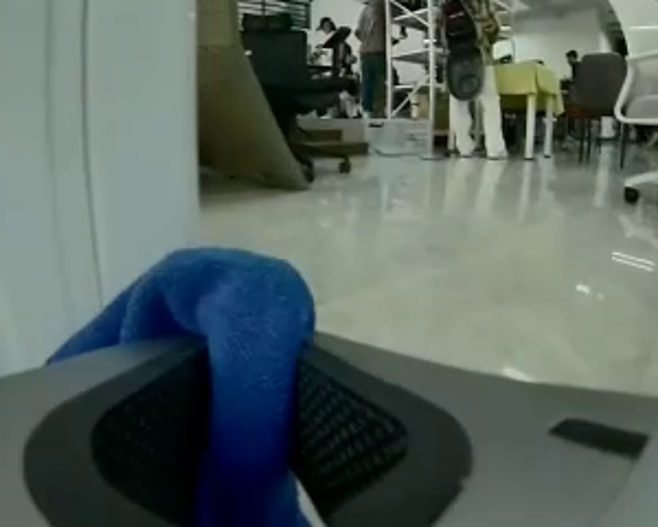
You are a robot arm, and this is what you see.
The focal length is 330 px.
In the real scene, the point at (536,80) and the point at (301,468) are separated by 296.9 cm, point to point.
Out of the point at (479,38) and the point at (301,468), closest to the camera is the point at (301,468).
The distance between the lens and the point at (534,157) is 264.4 cm.
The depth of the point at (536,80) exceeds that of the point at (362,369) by 209.4 cm.
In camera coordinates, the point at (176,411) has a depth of 8.4 cm.
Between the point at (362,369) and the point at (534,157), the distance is 321.7 cm.
